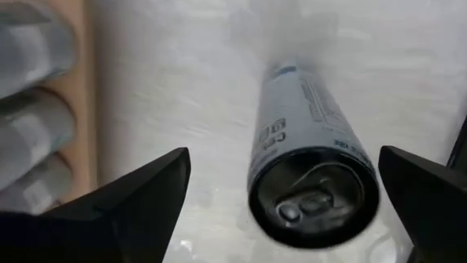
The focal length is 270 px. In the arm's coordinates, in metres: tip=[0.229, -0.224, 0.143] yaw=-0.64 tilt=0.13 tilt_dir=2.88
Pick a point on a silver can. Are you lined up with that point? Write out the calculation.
Silver can: at (37, 119)
Where the gripper would land: (285, 164)
Error right in the image ≈ -0.182 m
Error up in the image ≈ -0.016 m (as if seen from straight overhead; perspective puts the point's pixel above the landing spot)
Image right, in the arm's axes = (cos(yaw), sin(yaw)) = (cos(-0.64), sin(-0.64)) = (0.802, -0.597)
Image up, in the arm's axes = (-sin(yaw), cos(yaw)) = (0.597, 0.802)
Move = error right * image right + error up * image up = -0.182 * (0.802, -0.597) + (-0.016) * (0.597, 0.802) = (-0.156, 0.096) m
New position = tip + move = (0.229, -0.224) + (-0.156, 0.096) = (0.073, -0.128) m
Distance to move = sqrt((-0.156)^2 + 0.096^2) = 0.183 m
Lined up (within 0.02 m)? 0.183 >= 0.02, so no
